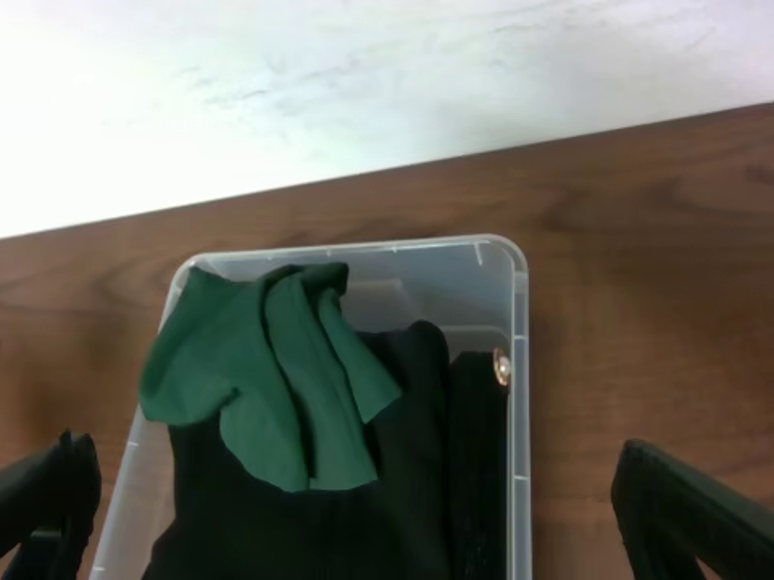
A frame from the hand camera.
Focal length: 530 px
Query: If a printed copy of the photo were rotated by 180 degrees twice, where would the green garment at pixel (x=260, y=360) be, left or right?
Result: left
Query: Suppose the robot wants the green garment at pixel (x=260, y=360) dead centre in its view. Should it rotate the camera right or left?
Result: left
